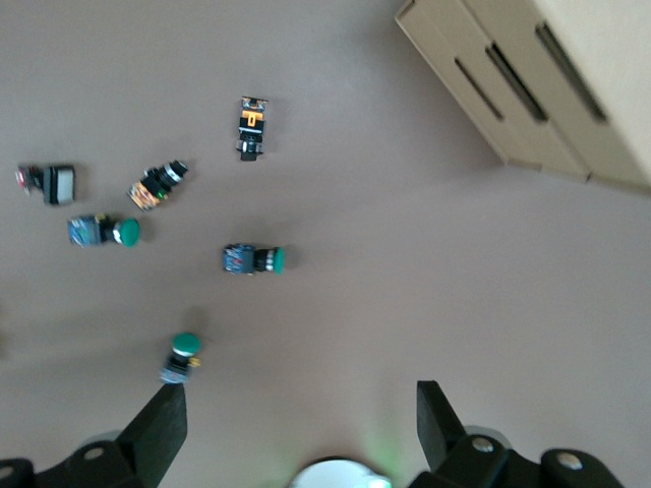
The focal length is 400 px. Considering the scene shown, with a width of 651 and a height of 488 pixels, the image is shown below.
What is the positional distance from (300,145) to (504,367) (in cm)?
48.1

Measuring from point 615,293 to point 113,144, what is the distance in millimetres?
765

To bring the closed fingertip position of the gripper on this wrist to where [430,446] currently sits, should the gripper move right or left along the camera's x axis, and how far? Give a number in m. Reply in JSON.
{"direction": "right", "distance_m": 0.045}

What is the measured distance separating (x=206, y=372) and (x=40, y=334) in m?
0.248

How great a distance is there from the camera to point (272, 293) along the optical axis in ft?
1.898

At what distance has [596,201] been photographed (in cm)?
56.5

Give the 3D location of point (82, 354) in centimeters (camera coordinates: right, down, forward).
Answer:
(-37.1, 16.5, 59.0)

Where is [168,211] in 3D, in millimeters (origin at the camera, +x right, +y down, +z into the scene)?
(-217, -46, 533)

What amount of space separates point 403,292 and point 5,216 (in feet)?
1.833

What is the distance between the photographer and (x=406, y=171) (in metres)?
0.536

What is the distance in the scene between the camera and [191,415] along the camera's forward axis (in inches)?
24.99

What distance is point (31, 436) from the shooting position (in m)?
0.629

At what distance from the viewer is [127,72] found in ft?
1.568

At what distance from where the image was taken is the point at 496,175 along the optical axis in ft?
1.787

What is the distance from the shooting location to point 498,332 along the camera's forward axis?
0.623 m

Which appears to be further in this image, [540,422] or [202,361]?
[540,422]

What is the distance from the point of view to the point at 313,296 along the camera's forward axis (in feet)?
1.916

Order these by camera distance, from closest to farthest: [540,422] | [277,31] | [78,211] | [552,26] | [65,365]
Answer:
[552,26] < [277,31] < [78,211] < [65,365] < [540,422]

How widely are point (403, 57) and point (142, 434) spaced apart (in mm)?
499

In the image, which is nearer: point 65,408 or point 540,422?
point 65,408

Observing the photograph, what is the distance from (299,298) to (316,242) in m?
0.090

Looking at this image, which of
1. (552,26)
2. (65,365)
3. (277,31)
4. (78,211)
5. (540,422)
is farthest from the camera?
(540,422)

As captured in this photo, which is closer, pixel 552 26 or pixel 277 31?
pixel 552 26

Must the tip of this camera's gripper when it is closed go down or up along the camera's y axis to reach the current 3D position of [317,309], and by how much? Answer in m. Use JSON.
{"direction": "down", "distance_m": 0.036}

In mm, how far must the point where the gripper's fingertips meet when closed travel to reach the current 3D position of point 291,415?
533

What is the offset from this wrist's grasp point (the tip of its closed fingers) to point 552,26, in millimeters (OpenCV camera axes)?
(160, -205, 95)

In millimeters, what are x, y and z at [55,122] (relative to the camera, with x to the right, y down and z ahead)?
(-342, -155, 490)
